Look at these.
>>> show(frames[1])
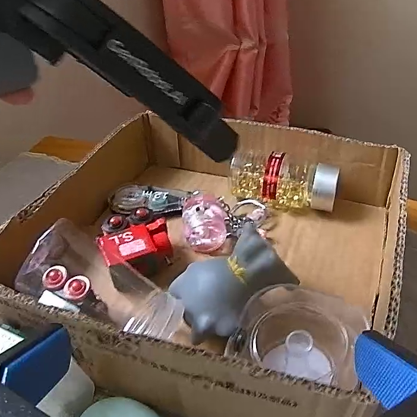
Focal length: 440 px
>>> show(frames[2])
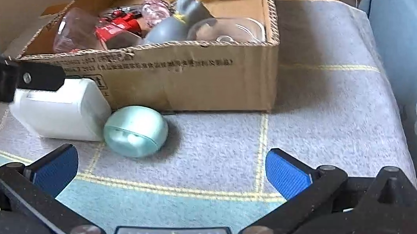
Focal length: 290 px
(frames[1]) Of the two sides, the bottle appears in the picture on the right.
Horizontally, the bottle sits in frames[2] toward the left.
